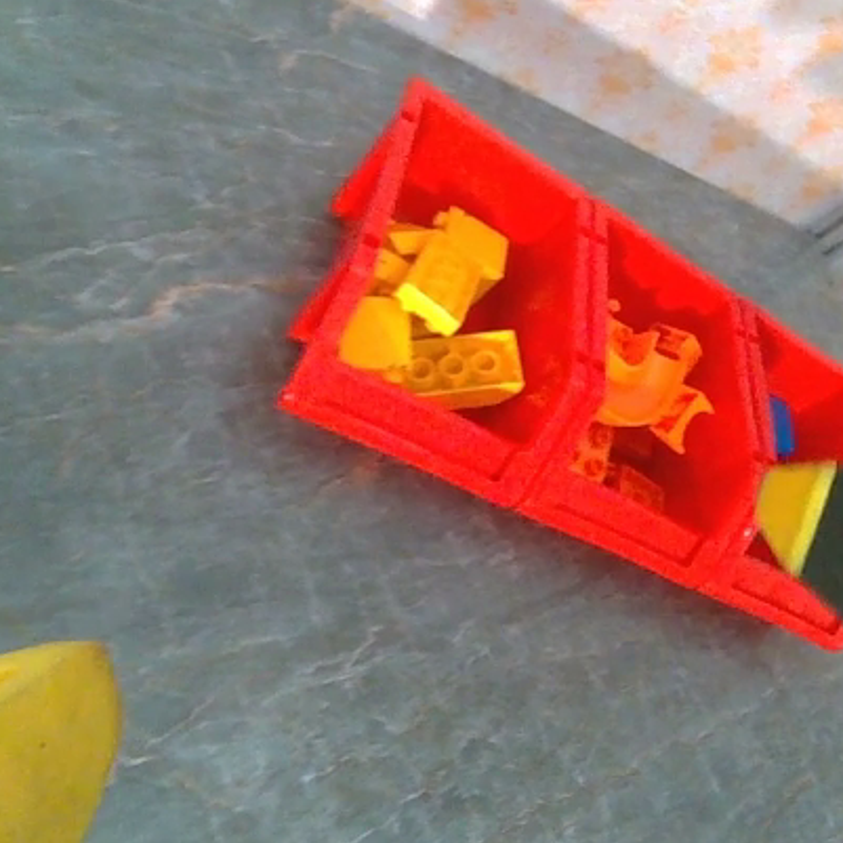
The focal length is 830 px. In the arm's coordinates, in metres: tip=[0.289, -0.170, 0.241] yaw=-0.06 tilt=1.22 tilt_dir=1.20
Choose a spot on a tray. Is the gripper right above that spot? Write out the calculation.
Tray: pixel (476, 440)
Going straight down, the gripper lands: below the picture
Error right in the picture ≈ 0.119 m
Error up in the picture ≈ 0.173 m
Picture right, in the arm's axes = (cos(yaw), sin(yaw)) = (cos(-0.06), sin(-0.06)) = (0.998, -0.060)
Picture up, in the arm's axes = (-sin(yaw), cos(yaw)) = (0.060, 0.998)
Move = error right · picture right + error up · picture up = 0.119 · (0.998, -0.060) + 0.173 · (0.060, 0.998) = (0.129, 0.166) m
New position = tip + move = (0.289, -0.170) + (0.129, 0.166) = (0.418, -0.004) m
Distance to move = √(0.129² + 0.166²) = 0.210 m
Lined up (within 0.02 m)? 0.210 ≥ 0.02, so no
